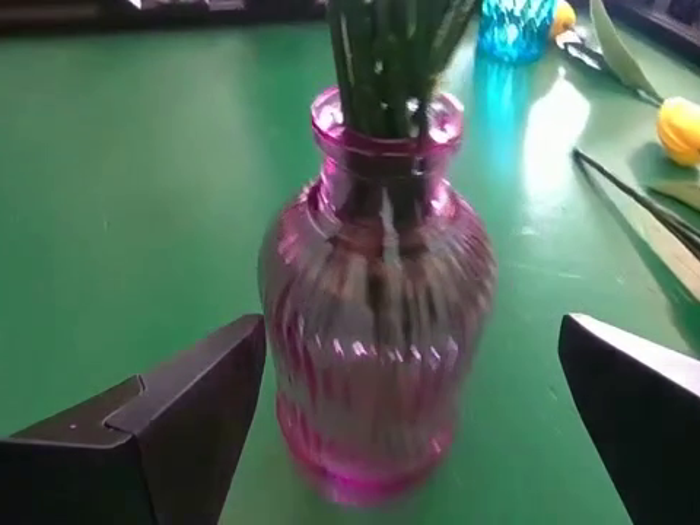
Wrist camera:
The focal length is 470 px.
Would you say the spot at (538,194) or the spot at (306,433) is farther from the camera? the spot at (538,194)
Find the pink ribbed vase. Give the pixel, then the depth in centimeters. (379,343), 10.8 centimetres
